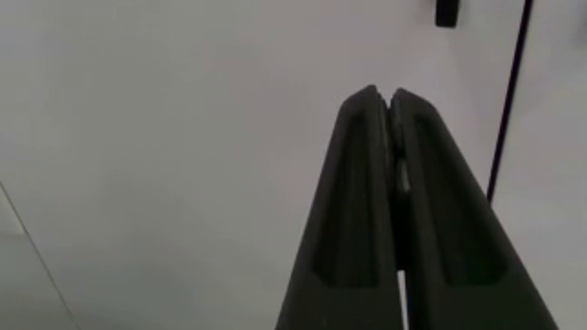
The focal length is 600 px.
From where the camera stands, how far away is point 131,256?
1.752 ft

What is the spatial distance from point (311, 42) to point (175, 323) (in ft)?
1.227

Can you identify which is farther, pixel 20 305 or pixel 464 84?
pixel 20 305

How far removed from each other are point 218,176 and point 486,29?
8.65 inches

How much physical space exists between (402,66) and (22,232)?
397 millimetres

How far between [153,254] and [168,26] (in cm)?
24.1

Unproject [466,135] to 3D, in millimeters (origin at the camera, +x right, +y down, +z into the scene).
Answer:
(101, -17, 339)

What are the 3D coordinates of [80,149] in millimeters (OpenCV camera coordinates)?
(-154, -12, 449)

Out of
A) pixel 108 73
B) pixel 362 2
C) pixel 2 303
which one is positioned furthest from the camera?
pixel 2 303

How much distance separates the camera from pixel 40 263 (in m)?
0.588

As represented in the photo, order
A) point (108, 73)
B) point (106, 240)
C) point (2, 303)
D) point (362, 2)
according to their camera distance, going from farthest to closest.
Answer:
point (2, 303)
point (106, 240)
point (108, 73)
point (362, 2)

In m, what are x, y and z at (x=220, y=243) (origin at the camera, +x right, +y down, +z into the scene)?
(-0.057, 0.063, 0.488)

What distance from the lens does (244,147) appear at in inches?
15.82

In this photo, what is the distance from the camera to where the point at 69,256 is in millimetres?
561

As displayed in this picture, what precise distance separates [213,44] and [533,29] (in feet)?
0.583

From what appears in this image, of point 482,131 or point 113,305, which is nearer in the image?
point 482,131

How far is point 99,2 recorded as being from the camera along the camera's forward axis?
0.347 meters

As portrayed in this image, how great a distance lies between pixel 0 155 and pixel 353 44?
1.015 ft

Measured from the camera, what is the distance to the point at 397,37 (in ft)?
1.016

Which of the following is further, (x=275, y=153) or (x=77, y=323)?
(x=77, y=323)

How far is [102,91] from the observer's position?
0.400 meters

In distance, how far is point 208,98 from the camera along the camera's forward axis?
378 millimetres

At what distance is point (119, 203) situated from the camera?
1.589 feet
